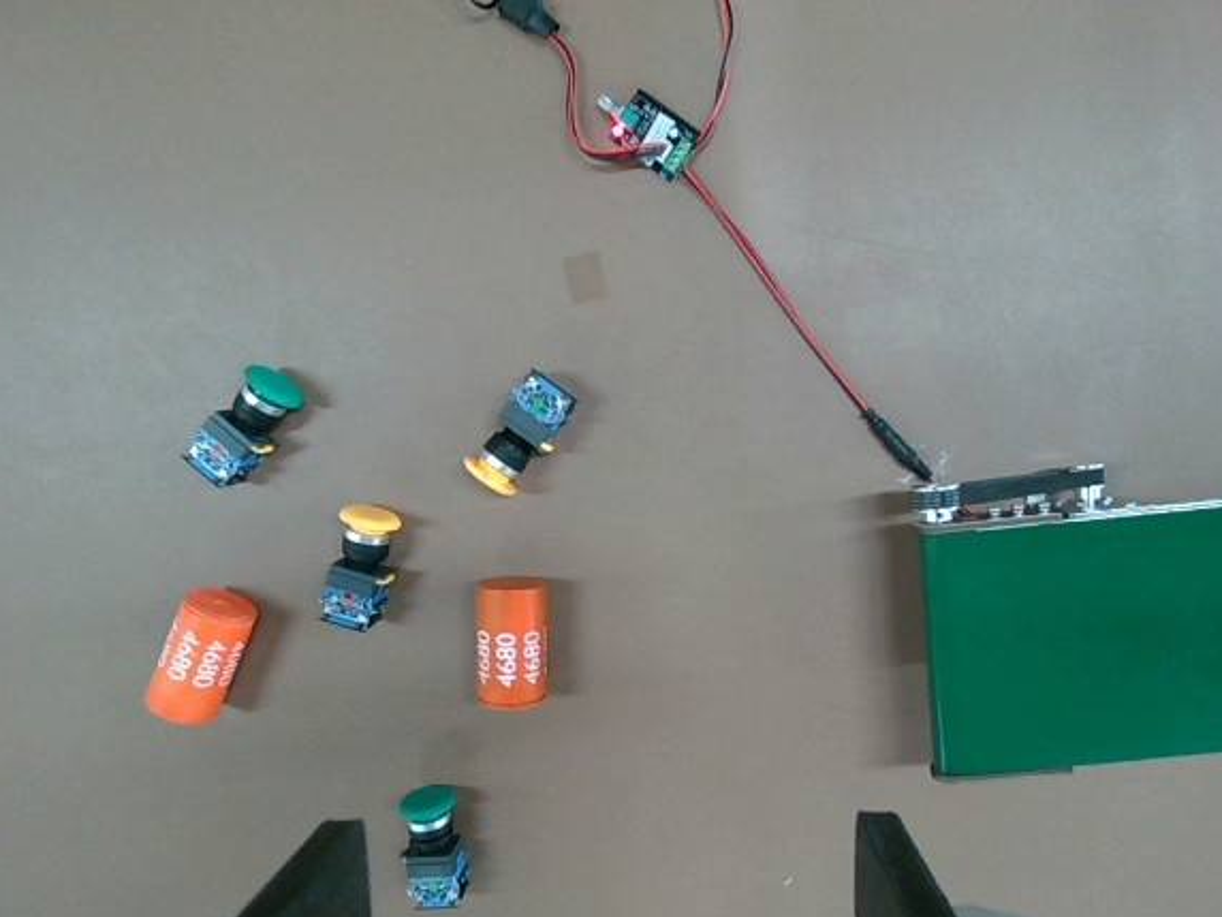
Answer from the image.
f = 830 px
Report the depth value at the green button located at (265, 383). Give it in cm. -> about 52.7 centimeters
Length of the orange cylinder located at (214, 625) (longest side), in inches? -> about 3.5 inches
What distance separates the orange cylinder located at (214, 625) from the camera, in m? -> about 0.535 meters
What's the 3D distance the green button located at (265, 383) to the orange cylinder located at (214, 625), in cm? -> about 16.0 centimeters
